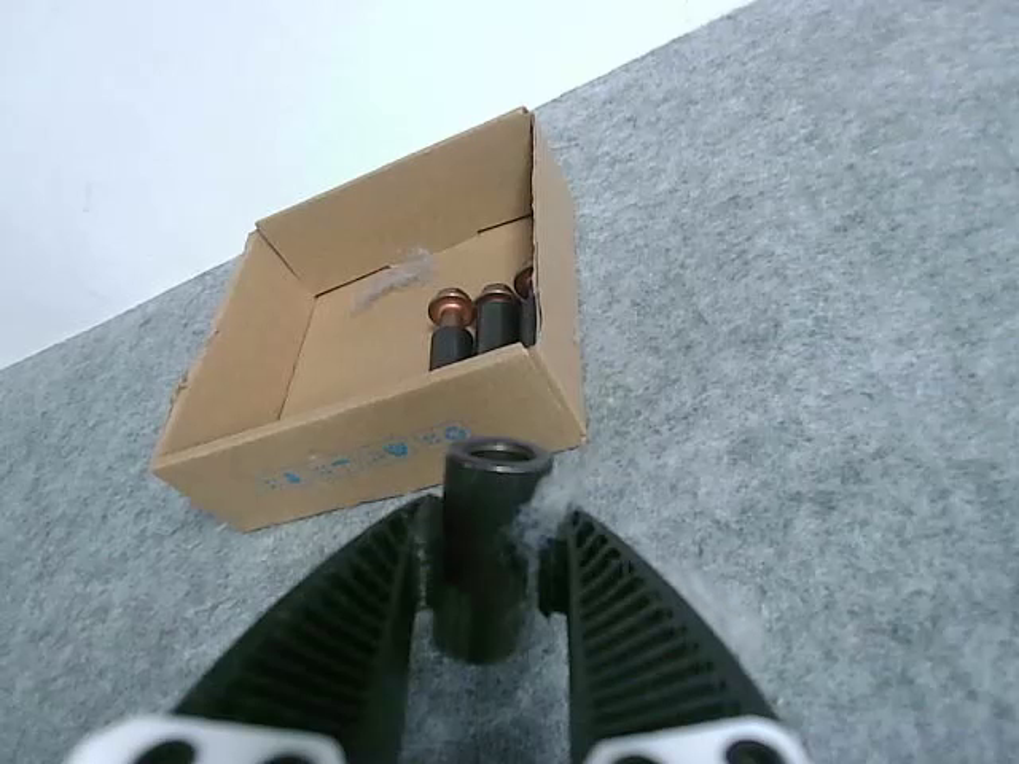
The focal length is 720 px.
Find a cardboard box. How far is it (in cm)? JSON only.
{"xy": [368, 452], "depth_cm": 24.2}
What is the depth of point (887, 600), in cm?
16.7
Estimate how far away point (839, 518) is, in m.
0.184
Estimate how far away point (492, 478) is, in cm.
12.3
